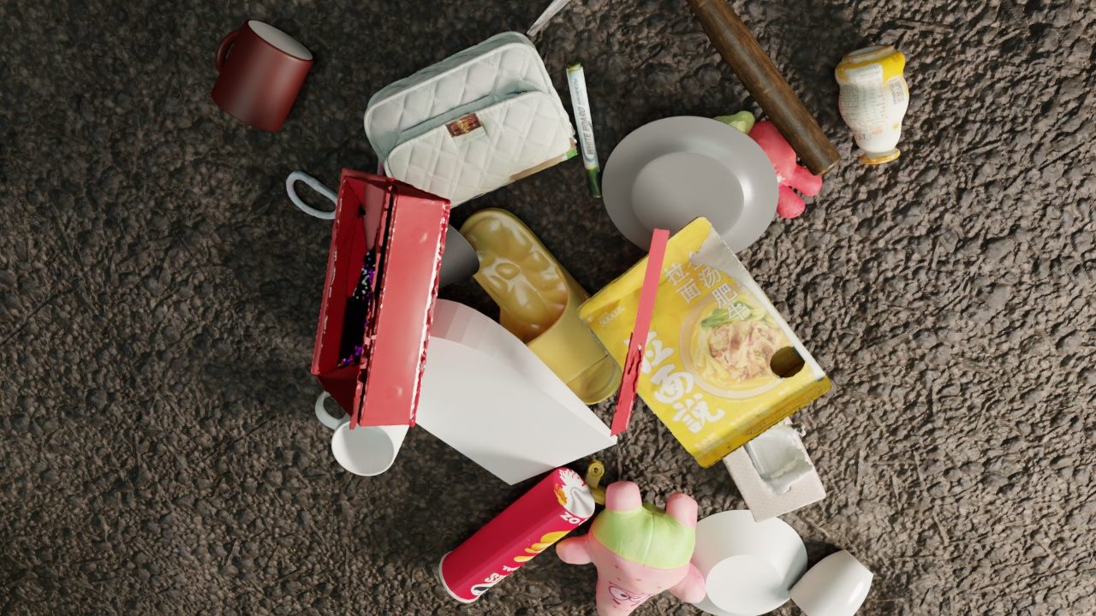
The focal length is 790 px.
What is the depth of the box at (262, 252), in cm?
71.5
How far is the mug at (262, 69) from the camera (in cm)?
79.4
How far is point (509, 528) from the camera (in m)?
0.931
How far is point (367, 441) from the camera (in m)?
0.887
